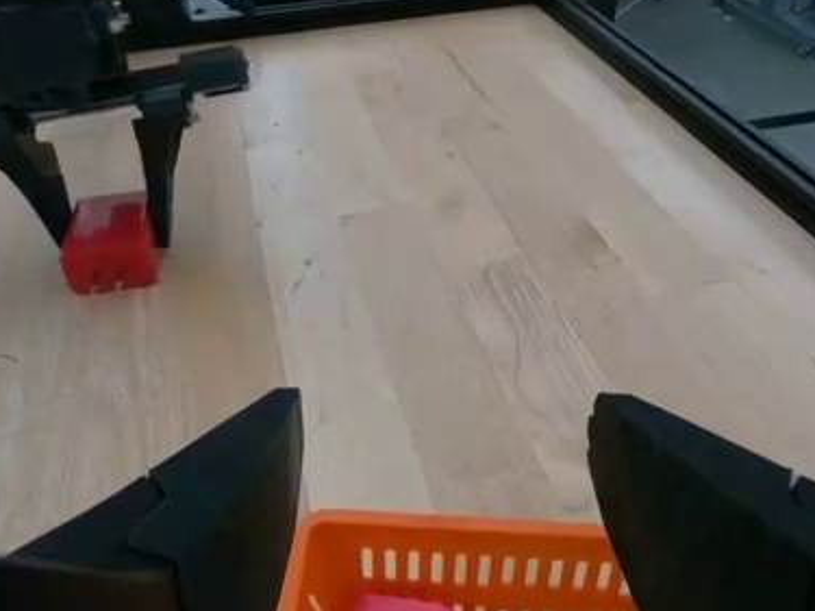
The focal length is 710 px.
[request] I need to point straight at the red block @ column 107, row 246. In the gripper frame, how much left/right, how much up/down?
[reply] Go 0.151 m to the left and 0.049 m down.
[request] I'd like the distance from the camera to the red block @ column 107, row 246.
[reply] Its depth is about 0.365 m.
